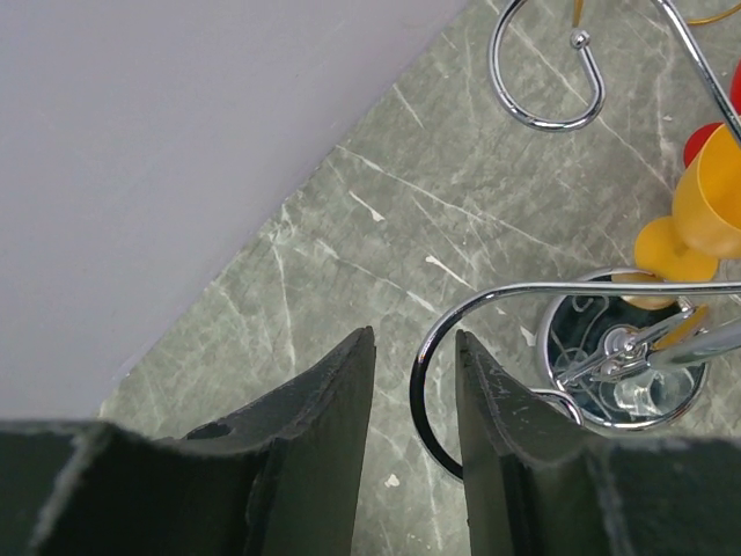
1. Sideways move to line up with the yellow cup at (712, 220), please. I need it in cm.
Right: 17.8 centimeters.
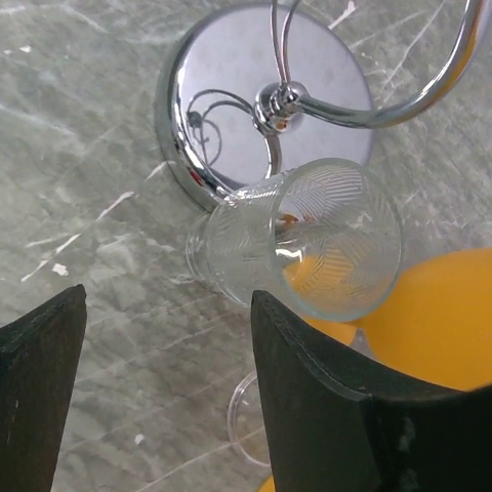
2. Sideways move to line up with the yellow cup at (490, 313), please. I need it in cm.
Right: 11.1 centimeters.
